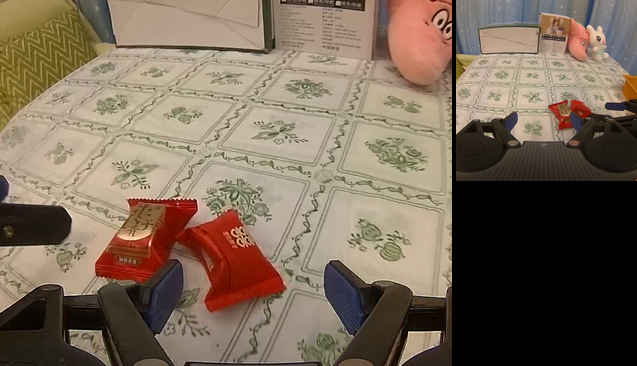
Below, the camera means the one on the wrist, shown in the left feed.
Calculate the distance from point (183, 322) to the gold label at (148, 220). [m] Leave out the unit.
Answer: 0.064
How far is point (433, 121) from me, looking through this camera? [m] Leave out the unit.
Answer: 0.281
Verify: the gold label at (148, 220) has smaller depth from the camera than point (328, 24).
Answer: yep
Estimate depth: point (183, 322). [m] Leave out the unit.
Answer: 0.183
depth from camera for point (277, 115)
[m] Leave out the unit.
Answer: 0.317
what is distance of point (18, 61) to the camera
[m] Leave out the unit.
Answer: 0.946
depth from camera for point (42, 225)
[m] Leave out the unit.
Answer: 0.139
